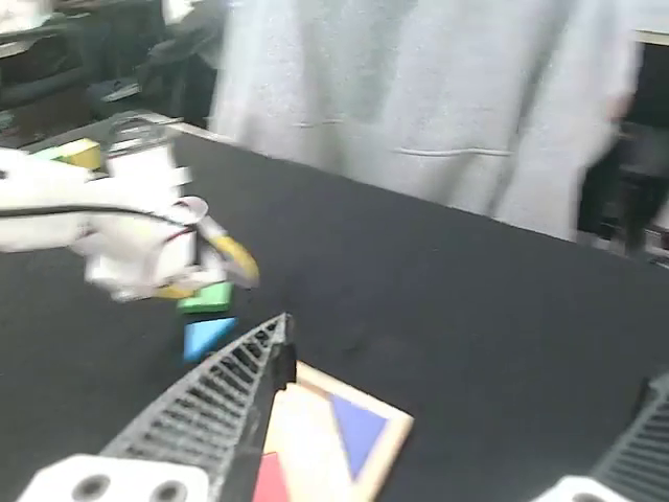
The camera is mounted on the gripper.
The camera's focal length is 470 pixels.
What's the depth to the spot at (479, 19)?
About 539 mm

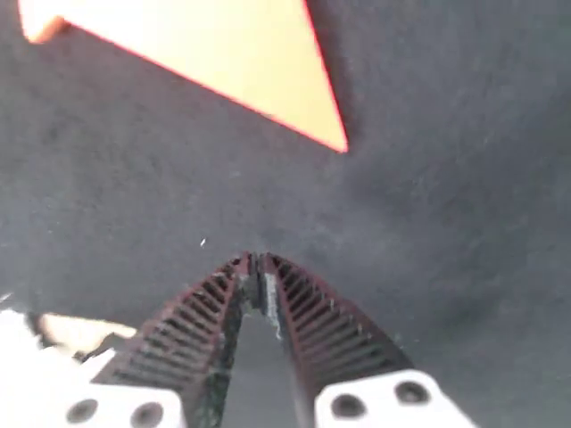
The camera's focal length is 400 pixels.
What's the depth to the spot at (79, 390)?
About 74 mm

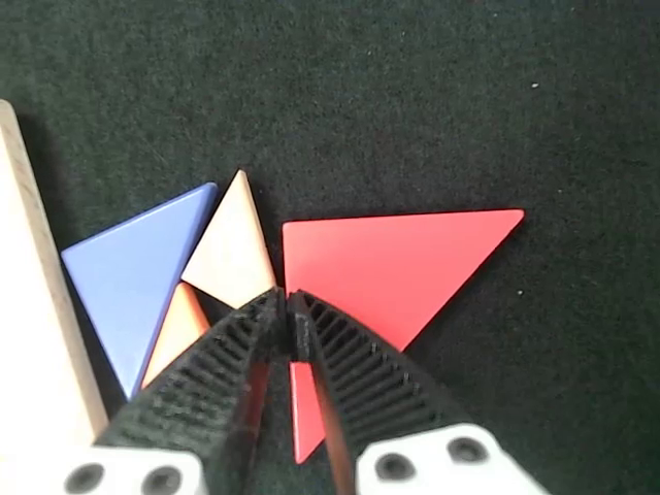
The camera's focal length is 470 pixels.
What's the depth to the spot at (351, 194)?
About 139 mm

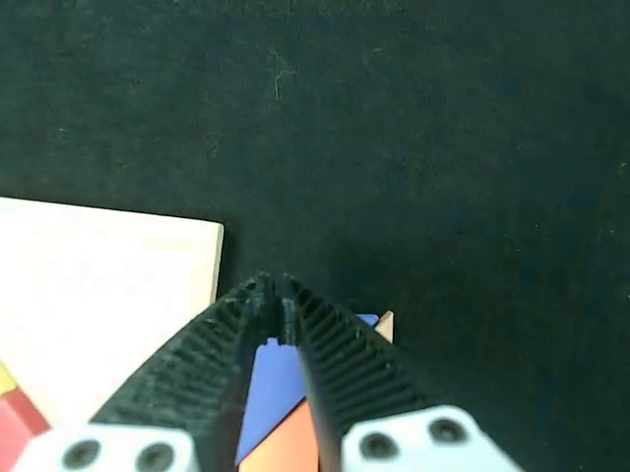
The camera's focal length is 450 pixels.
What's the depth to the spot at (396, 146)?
About 160 mm

